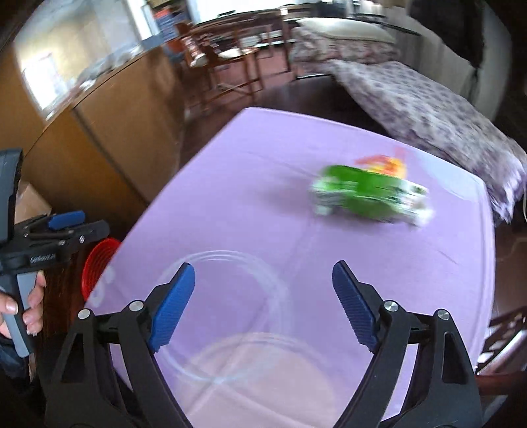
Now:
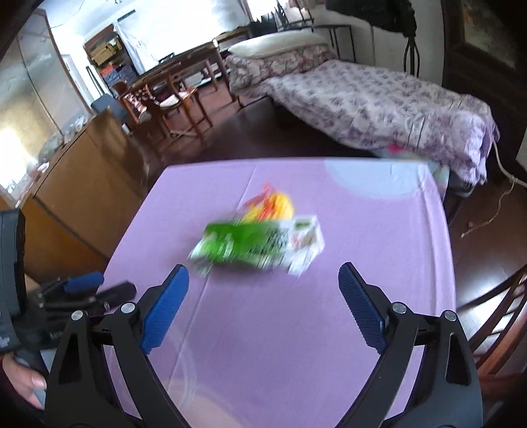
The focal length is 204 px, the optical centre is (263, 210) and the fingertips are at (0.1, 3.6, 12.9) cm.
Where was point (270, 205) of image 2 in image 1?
[391, 165]
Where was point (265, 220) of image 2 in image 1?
[388, 175]
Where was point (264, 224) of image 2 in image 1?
[389, 178]
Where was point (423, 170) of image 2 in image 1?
[481, 185]
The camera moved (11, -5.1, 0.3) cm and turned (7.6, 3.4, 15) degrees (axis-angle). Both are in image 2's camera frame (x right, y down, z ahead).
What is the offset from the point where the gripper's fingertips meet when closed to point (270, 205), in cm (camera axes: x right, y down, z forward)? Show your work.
Match in image 1: (391, 165)
Lens distortion: too large to triangulate
Depth ≈ 20.1 cm
Right of the camera = (x − centre x) × depth ÷ focal length = (270 − 263) × 20.1 ÷ 204 = 0.7 cm
Down from the camera = (y − centre y) × depth ÷ focal length = (205 − 210) × 20.1 ÷ 204 = -0.5 cm
Offset = (right, down, depth) − fingertips = (0.7, -0.5, 20.1) − (0.1, 3.6, 12.9) = (0.6, -4.1, 7.2) cm
Between the fingers? no
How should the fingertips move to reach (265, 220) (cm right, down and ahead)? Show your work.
Match in image 1: (388, 175)
Lens distortion: too large to triangulate
Depth ≈ 19.1 cm
Right of the camera = (x − centre x) × depth ÷ focal length = (265 − 263) × 19.1 ÷ 204 = 0.2 cm
Down from the camera = (y − centre y) × depth ÷ focal length = (220 − 210) × 19.1 ÷ 204 = 0.9 cm
Offset = (right, down, depth) − fingertips = (0.2, 0.9, 19.1) − (0.1, 3.6, 12.9) = (0.1, -2.7, 6.2) cm
Between the fingers? no
